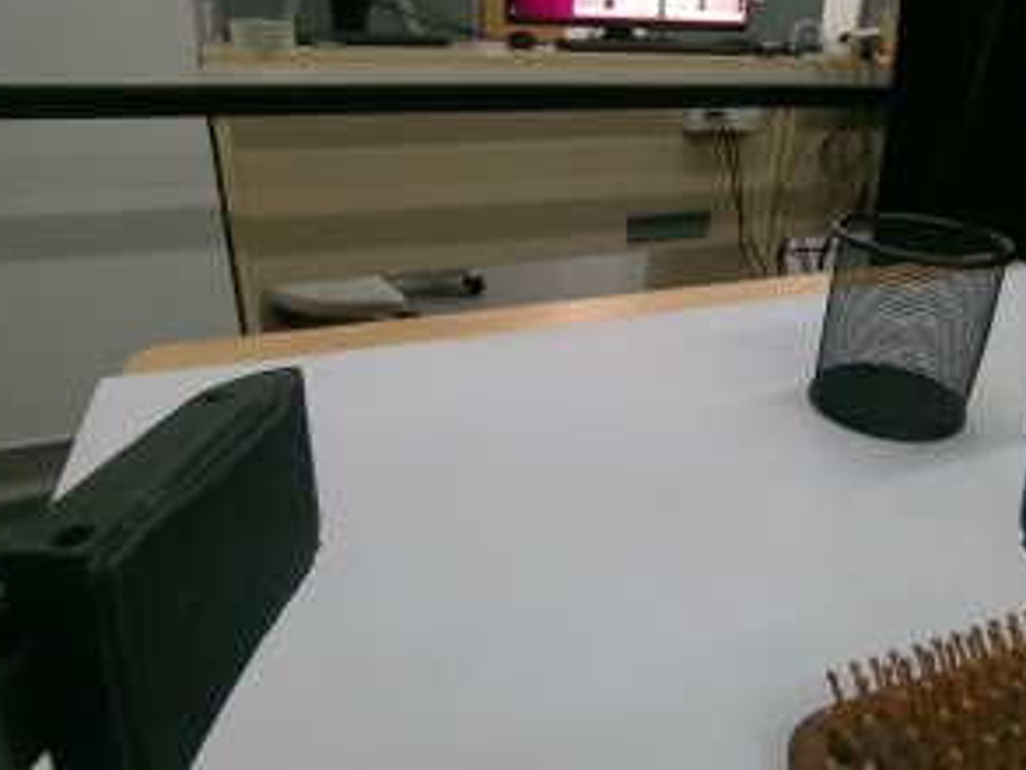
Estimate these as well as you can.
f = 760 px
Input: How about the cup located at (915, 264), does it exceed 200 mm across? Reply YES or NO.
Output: NO
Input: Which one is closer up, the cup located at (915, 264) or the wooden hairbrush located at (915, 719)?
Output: The wooden hairbrush
